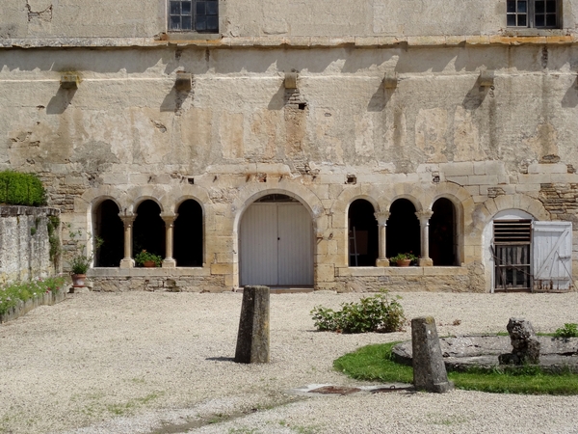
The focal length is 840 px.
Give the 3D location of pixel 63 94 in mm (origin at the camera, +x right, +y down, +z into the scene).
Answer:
(-4328, -2353, 16031)

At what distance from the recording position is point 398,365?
8109 millimetres

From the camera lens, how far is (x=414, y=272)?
15.8 metres

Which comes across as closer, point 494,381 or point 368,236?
point 494,381

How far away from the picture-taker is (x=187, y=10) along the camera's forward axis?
16281 millimetres

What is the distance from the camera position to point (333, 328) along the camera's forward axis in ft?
35.4

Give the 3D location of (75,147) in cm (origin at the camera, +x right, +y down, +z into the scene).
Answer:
(-407, -133, 1596)

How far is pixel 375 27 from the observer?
52.5ft

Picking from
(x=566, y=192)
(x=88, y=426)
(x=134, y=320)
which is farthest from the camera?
(x=566, y=192)

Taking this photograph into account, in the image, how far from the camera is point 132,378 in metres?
7.88

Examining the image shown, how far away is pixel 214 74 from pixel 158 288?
13.8 feet

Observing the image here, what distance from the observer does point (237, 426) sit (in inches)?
242

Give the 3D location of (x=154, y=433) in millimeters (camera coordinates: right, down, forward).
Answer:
(-981, 1578, 6105)

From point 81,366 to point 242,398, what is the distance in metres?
2.23

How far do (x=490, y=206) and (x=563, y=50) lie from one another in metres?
3.28

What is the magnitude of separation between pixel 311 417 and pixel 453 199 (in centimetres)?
1032

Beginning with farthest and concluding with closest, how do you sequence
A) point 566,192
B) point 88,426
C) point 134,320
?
point 566,192 > point 134,320 > point 88,426

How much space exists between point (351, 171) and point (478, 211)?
2.53 m

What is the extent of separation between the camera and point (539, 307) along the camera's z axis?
13.4 meters

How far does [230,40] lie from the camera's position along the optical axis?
16.0 m

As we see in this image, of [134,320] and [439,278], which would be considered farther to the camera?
[439,278]

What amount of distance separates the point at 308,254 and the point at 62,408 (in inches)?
420

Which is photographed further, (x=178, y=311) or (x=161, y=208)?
(x=161, y=208)
